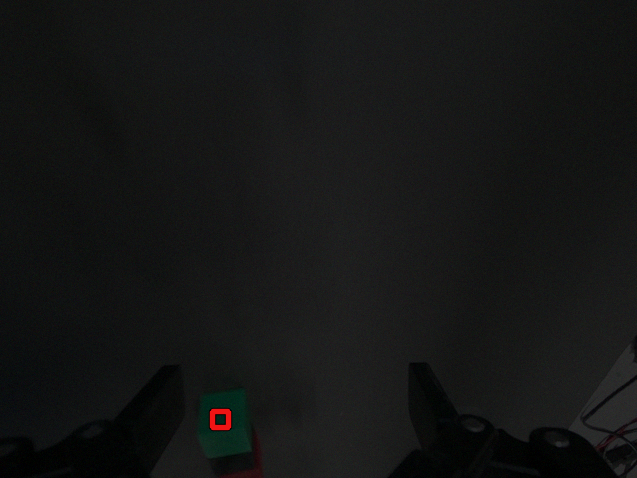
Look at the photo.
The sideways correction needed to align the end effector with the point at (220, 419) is 6.5 centimeters to the left.
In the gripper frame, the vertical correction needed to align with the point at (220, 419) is 7.9 centimeters down.
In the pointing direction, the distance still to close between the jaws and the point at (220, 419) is 11.4 centimeters.
